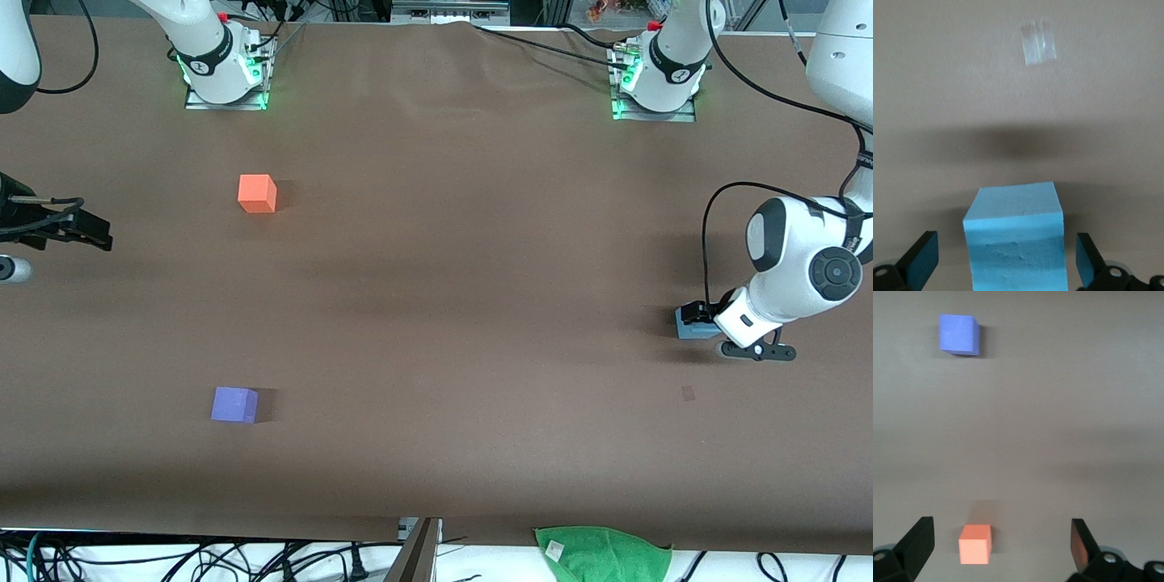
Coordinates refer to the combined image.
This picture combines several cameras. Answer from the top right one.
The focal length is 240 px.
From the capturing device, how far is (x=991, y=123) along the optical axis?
0.598 ft

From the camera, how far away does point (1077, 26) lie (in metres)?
0.166

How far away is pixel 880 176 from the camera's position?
0.193m

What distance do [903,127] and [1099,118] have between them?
15.3 centimetres

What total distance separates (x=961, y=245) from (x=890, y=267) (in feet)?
0.338

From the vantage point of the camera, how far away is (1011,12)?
0.543 feet

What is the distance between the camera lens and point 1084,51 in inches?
6.67

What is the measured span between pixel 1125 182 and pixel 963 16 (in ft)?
0.581

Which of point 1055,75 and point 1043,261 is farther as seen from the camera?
point 1055,75

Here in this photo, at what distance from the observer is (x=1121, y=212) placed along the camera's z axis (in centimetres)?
19.4

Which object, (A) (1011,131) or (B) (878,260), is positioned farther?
(B) (878,260)

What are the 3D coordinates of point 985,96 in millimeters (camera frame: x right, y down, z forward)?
(-25, -37, 178)

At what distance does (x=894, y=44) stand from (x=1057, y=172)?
0.156 meters

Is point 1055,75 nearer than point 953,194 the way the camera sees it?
Yes

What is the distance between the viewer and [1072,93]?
176 millimetres

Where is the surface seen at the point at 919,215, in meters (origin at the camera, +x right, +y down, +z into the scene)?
(-0.084, 0.060, 0.200)

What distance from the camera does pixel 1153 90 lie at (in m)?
0.173
